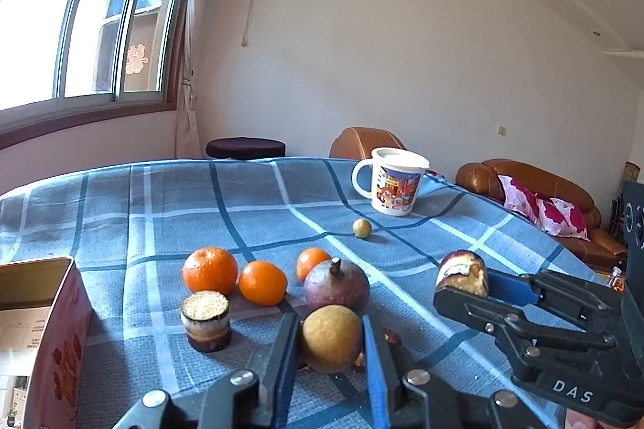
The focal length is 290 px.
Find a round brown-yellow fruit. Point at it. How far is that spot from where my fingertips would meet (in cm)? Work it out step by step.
Where the fingertips would meet: at (329, 324), depth ≈ 13.1 cm
Round brown-yellow fruit: at (332, 331), depth ≈ 10.6 cm
Ahead = object depth − fingertip depth = 10.6 − 13.1 = -2.5 cm
Right of the fingertips ≈ 0.1 cm
Down from the fingertips ≈ -0.4 cm
Straight-line distance = √(ahead² + right² + down²) = √((-2.5)² + 0.1² + (-0.4)²) = 2.5 cm
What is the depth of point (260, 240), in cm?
33.6
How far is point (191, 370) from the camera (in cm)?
16.2
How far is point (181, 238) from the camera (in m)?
0.31
